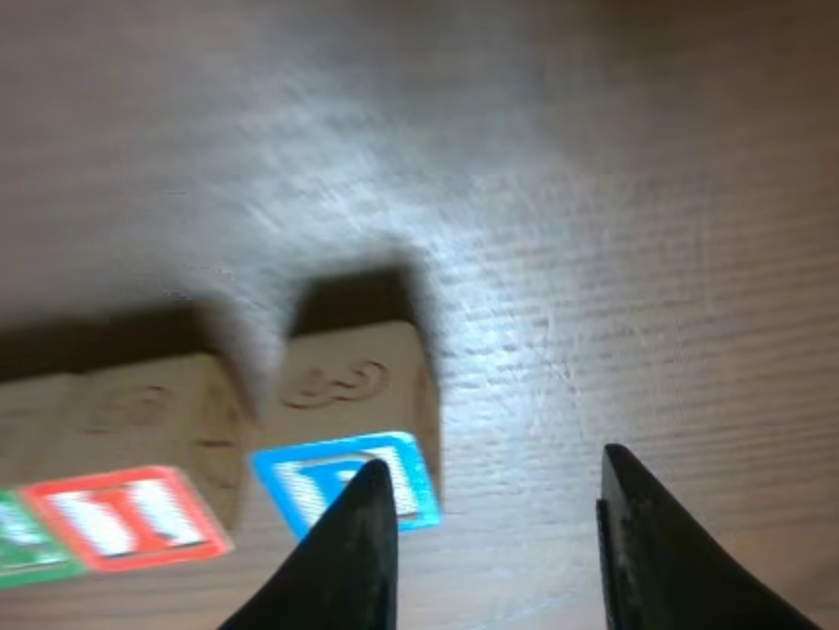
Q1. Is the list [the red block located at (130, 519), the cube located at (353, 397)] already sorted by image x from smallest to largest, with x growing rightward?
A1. Yes.

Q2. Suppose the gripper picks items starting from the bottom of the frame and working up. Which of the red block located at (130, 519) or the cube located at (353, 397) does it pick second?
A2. The cube.

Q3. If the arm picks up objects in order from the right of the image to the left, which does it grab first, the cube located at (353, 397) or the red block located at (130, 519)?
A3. The cube.

